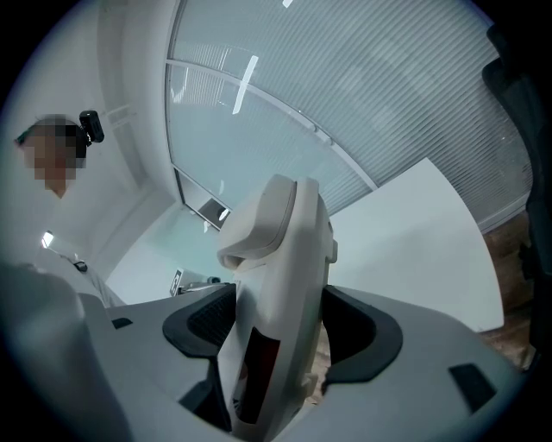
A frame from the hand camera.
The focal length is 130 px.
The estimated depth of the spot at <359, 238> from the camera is 452 millimeters.
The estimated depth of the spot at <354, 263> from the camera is 402 millimeters.
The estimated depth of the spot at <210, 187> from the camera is 1168 millimeters.
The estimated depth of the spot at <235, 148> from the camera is 761 millimeters.
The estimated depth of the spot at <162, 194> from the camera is 1777 millimeters.
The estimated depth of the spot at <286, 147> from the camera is 628 millimeters.
